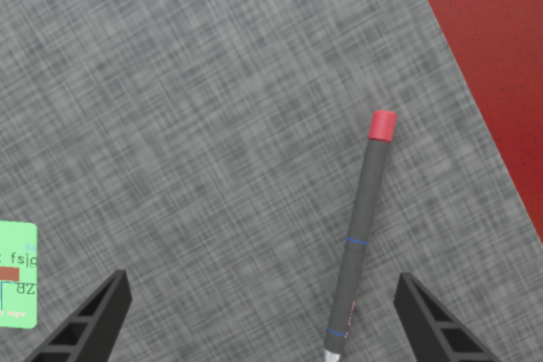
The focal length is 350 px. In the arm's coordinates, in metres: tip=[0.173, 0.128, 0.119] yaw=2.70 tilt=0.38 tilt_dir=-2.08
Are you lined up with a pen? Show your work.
Pen: pixel (358, 237)
Where the gripper would land: (258, 255)
Gap right in the picture ≈ 0.045 m
Gap up in the picture ≈ 0.012 m
Picture right, in the arm's axes = (cos(yaw), sin(yaw)) = (cos(2.70), sin(2.70)) = (-0.904, 0.427)
Picture up, in the arm's axes = (-sin(yaw), cos(yaw)) = (-0.427, -0.904)
Move = gap right · picture right + gap up · picture up = 0.045 · (-0.904, 0.427) + 0.012 · (-0.427, -0.904) = (-0.046, 0.008) m
New position = tip + move = (0.173, 0.128) + (-0.046, 0.008) = (0.127, 0.136) m
Length of the move = √((-0.046)² + 0.008²) = 0.047 m
Lined up (within 0.02 m)? 0.047 ≥ 0.02, so no
